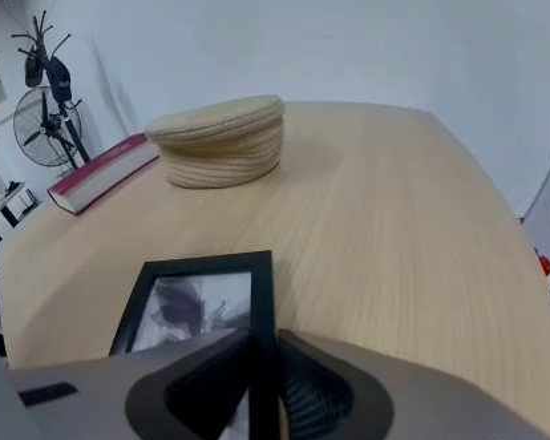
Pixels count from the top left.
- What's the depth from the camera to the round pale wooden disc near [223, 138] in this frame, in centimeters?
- Roughly 20.5 centimeters.
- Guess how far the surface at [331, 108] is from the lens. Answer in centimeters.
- That's 58.3 centimeters.
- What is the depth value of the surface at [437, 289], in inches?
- Maybe 4.9 inches.
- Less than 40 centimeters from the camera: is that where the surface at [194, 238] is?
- yes
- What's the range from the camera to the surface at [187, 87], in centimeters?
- Approximately 85.9 centimeters.
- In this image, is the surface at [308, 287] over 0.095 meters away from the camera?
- yes
